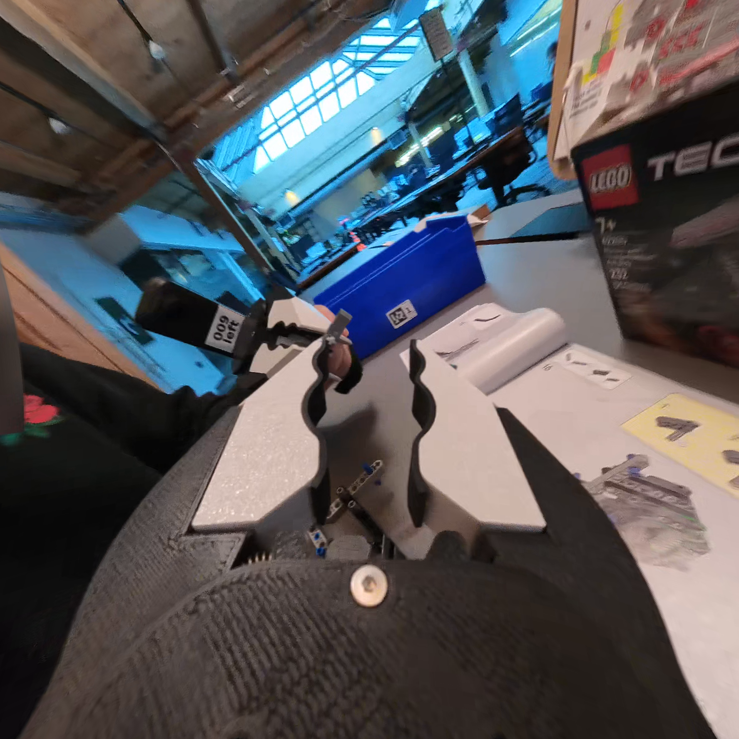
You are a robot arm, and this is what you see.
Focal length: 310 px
estimated 3D distance, the surface at (380, 575) to the surface at (408, 305): 1.5 ft
range to the surface at (589, 40): 0.9 ft
the surface at (156, 189) camera distance: 15.9 ft
